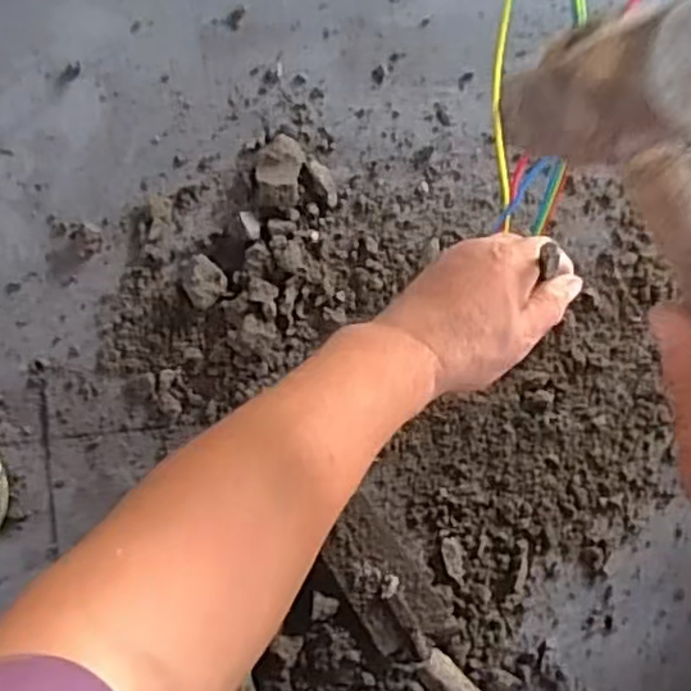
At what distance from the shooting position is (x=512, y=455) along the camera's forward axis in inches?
25.40

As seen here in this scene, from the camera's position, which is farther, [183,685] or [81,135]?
[81,135]

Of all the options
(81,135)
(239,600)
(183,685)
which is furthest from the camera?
(81,135)

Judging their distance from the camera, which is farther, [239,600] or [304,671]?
[304,671]

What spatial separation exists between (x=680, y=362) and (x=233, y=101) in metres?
0.48

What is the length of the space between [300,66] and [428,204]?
0.516ft

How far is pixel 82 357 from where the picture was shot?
65.5cm

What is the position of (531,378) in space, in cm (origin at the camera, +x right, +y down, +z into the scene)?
(14.8, 2.8, 65.2)

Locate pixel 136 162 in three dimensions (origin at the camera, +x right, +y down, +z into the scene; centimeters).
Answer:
(-17.4, -15.0, 67.9)

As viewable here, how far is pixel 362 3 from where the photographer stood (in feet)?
2.26

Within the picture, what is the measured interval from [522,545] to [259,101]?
41.8cm

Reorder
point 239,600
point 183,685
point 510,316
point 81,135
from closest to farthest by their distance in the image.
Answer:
point 183,685, point 239,600, point 510,316, point 81,135

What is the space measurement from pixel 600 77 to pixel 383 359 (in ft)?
0.66

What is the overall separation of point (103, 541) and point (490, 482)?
1.346 ft

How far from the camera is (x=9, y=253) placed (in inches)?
26.17

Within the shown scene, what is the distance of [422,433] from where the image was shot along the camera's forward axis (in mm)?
648

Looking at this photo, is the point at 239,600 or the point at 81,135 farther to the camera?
the point at 81,135

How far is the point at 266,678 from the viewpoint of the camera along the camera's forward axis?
0.62m

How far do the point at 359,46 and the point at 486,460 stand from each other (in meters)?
0.35

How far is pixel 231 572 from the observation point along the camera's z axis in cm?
30.2

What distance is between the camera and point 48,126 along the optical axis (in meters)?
0.68

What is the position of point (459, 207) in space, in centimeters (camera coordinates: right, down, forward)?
(9.1, -11.0, 66.5)

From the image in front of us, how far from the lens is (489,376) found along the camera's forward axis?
459 millimetres
